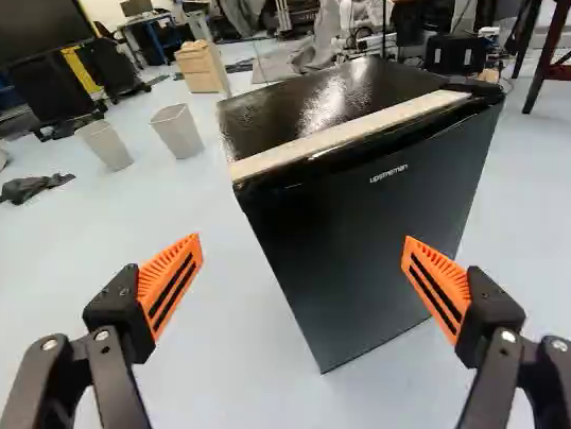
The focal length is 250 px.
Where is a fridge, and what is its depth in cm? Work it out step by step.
Pixel: (369, 228)
Endpoints: (259, 244), (493, 129)
Size in pixels = sqrt((493 - 259)**2 + (244 - 129)**2) = 261 px
Physical size ~ 46.2 cm
Depth = focal length * physical size / size in pixels = 250 * 46.2 / 261 = 44.3 cm
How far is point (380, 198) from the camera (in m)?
0.444
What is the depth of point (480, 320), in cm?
10.8
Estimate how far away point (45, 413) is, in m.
0.077
